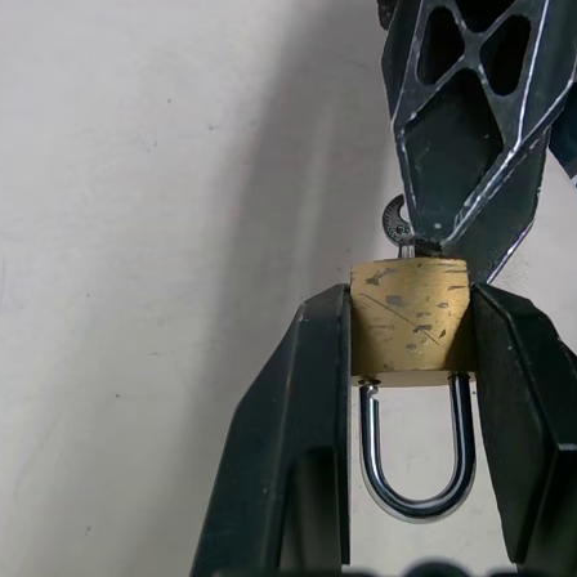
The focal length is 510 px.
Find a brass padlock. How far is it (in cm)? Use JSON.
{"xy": [412, 339], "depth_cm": 8.6}
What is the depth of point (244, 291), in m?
0.184
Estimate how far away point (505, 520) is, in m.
0.074
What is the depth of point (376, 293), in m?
0.089
